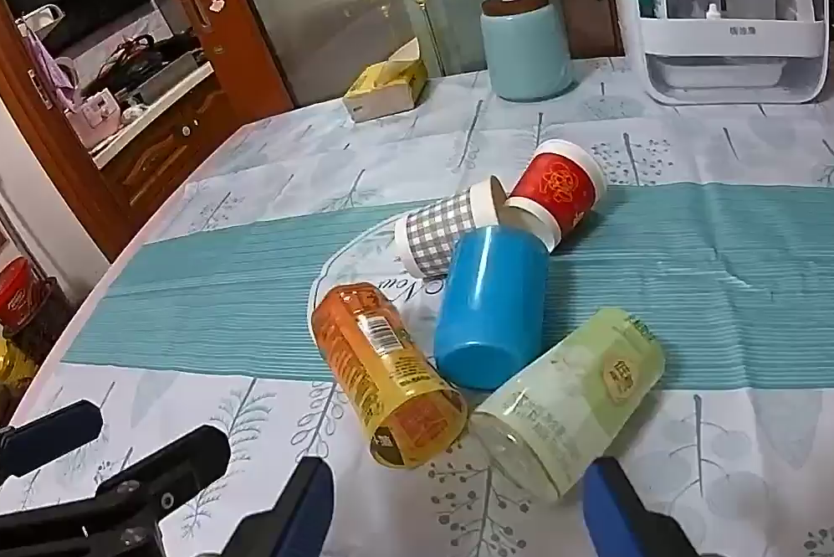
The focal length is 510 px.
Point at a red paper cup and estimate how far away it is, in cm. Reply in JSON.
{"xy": [560, 184], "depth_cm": 38.0}
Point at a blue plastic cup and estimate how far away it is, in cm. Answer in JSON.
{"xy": [490, 324], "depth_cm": 30.4}
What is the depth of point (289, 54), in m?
0.804
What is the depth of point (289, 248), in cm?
52.2
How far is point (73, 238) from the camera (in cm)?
134.0
